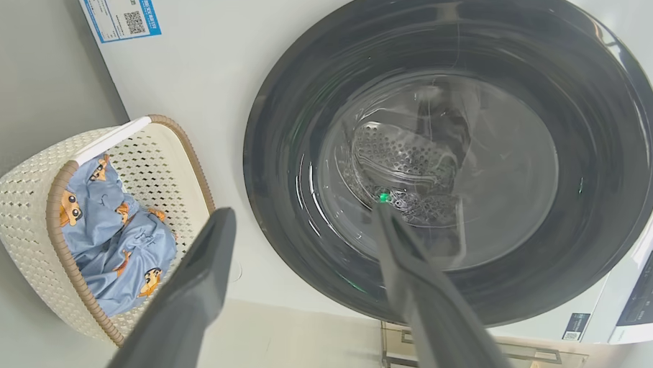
estimated depth of the point at [257, 34] ... 41 centimeters
measured distance the point at [431, 187] to the point at [257, 34] ... 32 centimeters
camera range to the point at [316, 142] ... 47 centimeters
camera range to the point at [426, 152] ... 51 centimeters
